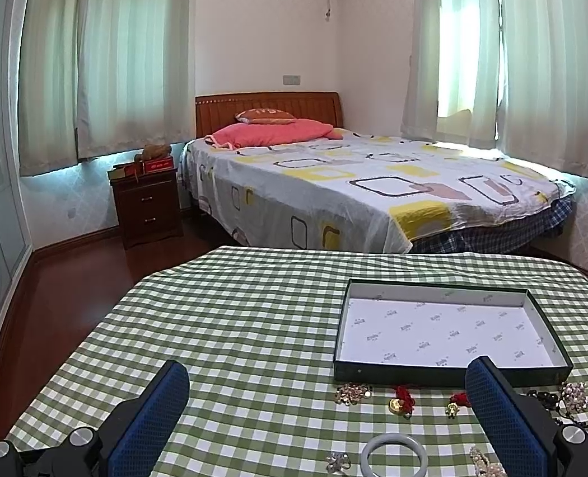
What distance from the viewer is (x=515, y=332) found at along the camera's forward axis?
1.487ft

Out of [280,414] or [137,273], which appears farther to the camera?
[137,273]

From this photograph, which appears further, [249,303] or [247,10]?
[247,10]

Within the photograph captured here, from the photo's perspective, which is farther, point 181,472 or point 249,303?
point 249,303

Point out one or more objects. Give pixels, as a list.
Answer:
- pearl strand [488, 475]
- pale jade bangle [394, 461]

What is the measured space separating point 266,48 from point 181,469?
302.8 centimetres

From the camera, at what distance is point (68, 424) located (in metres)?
0.324

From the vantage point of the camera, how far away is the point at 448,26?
181.5 cm

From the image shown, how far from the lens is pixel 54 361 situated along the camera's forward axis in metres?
1.150

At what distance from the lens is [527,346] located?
41.7cm

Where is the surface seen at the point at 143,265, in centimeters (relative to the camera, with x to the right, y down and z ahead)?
(-91.7, 15.0, 194.6)

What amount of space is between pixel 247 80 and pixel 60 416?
110.66 inches

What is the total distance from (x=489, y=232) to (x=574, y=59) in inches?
49.11

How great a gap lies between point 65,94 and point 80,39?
411 millimetres

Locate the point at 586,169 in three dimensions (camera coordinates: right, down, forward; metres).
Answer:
(1.541, -0.417, 1.318)

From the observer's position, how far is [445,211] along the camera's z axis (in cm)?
89.4

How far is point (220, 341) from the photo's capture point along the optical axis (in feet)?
1.615

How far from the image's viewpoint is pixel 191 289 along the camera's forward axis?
0.640 m
